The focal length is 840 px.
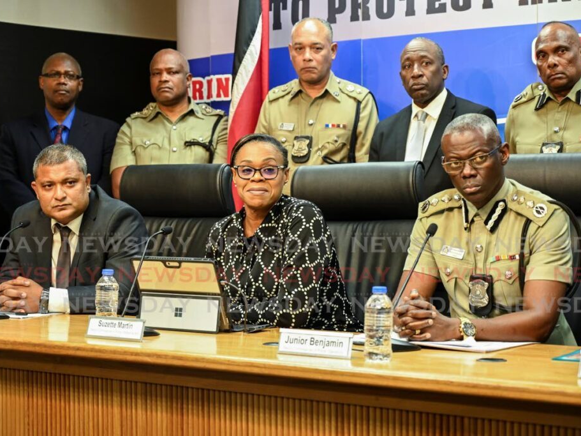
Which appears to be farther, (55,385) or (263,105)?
(263,105)

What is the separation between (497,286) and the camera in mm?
2623

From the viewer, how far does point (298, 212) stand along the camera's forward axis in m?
2.81

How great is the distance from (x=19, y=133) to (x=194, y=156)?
108 centimetres

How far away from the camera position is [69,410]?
2271 millimetres

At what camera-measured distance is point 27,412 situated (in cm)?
235

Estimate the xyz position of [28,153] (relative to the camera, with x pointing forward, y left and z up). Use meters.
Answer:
(4.83, 1.50, 0.37)

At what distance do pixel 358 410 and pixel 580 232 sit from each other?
1.20 metres

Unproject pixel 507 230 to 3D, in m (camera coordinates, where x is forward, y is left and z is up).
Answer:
(2.65, -0.69, -0.04)

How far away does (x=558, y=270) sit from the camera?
2465 millimetres

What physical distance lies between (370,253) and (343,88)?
60.9 inches

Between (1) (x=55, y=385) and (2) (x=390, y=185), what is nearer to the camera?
(1) (x=55, y=385)

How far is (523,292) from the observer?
254cm

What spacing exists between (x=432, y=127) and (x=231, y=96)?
1.52 m

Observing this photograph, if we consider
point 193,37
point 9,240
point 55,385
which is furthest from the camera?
point 193,37

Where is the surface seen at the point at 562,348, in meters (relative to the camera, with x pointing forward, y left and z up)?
(2.11, -0.69, -0.33)

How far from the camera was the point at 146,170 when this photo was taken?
372 cm

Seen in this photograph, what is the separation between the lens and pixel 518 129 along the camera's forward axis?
391cm

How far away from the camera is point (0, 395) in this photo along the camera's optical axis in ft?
7.84

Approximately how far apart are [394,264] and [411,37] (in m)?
2.39

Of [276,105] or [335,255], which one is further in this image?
[276,105]

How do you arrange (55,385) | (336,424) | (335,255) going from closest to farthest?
(336,424) < (55,385) < (335,255)

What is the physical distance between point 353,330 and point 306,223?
1.27 feet
